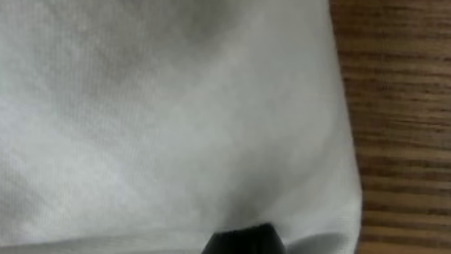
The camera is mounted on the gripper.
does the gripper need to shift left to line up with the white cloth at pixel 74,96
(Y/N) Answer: Y
